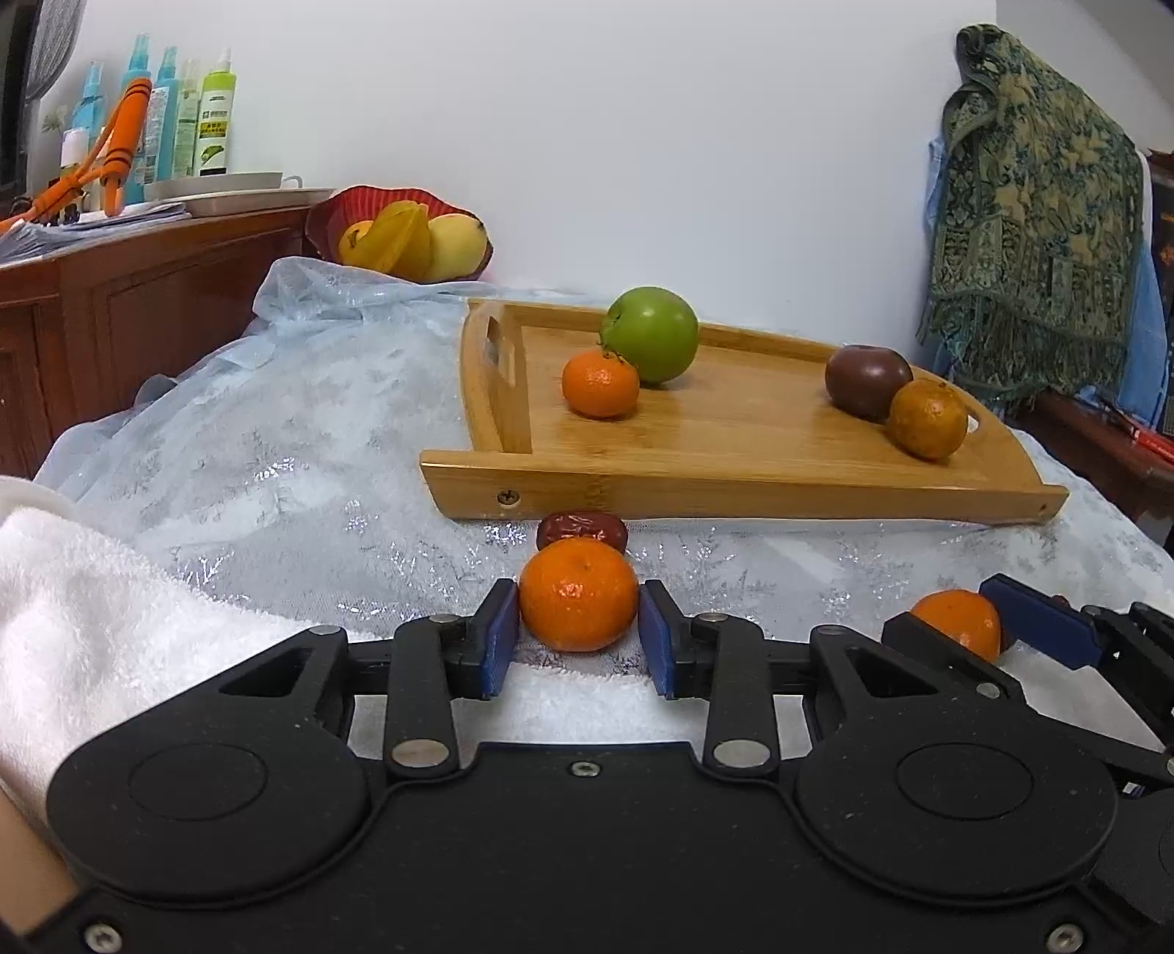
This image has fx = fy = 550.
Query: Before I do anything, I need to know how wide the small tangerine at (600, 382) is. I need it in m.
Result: roughly 0.040 m
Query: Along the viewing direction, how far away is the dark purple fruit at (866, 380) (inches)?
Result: roughly 13.1 in
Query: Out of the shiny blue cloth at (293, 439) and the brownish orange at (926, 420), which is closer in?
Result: the shiny blue cloth
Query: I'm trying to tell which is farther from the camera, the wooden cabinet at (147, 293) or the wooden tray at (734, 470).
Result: the wooden cabinet
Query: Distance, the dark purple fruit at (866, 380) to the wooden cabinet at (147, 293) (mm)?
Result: roughly 510 mm
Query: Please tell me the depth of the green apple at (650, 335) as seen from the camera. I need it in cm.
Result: roughly 30.7 cm
